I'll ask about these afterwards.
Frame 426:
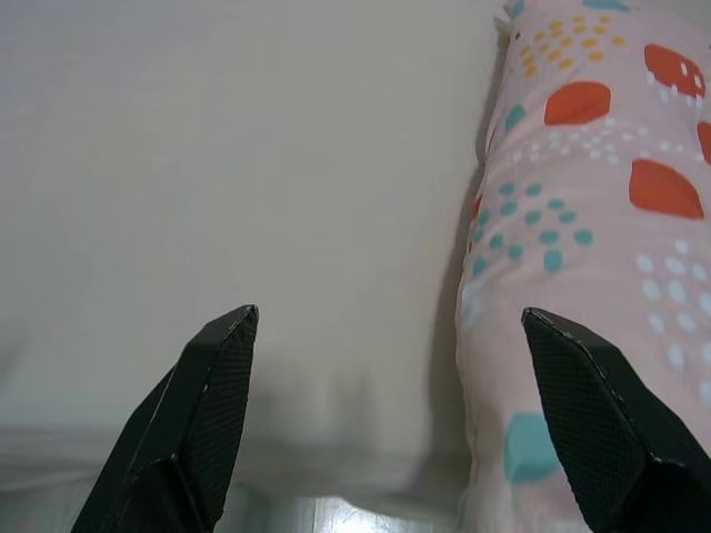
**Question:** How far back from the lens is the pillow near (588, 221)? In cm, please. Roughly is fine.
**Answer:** The distance from the camera to the pillow near (588, 221) is 32 centimeters.

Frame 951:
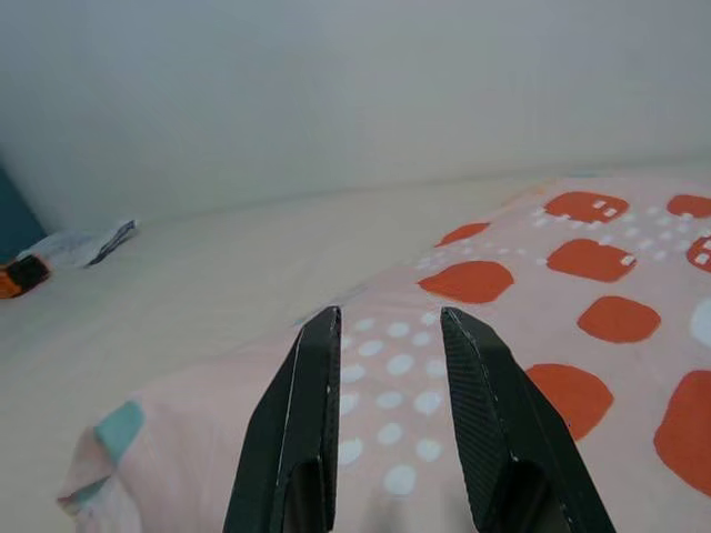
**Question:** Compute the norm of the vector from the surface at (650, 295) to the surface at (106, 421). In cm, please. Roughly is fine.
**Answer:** The estimated distance from the surface at (106, 421) to the surface at (650, 295) is 33 centimeters.

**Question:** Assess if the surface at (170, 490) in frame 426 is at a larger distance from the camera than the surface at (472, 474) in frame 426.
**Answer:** No

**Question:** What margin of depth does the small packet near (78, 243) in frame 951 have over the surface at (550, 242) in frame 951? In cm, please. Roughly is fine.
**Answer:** Measured from the camera, the small packet near (78, 243) in frame 951 sits behind the surface at (550, 242) in frame 951 by 78 centimeters.

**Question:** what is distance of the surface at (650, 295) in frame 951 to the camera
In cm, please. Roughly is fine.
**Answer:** The camera is separated from the surface at (650, 295) in frame 951 by 28 centimeters.

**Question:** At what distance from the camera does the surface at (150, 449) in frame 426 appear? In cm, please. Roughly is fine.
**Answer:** Relative to the camera, the surface at (150, 449) in frame 426 sits at a depth of 7 centimeters.

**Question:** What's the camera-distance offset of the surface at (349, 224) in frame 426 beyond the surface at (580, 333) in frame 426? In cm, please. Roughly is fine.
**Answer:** Along the viewing axis, the surface at (349, 224) in frame 426 lies beyond the surface at (580, 333) in frame 426 by 33 centimeters.

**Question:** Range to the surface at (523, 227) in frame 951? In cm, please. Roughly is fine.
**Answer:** Measured from the camera, the surface at (523, 227) in frame 951 is 38 centimeters away.

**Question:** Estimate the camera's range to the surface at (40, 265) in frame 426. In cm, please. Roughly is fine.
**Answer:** The image puts the surface at (40, 265) in frame 426 at a depth of 38 centimeters.

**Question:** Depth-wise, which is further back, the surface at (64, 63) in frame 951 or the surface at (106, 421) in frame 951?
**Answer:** Depth comparison of the surface at (64, 63) in frame 951 and the surface at (106, 421) in frame 951: the farther is the surface at (64, 63) in frame 951.

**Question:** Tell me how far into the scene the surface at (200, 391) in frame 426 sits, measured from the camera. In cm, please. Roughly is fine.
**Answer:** The surface at (200, 391) in frame 426 has a depth from the camera of 8 centimeters.

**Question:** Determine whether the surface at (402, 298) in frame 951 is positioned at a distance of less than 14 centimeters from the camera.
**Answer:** No

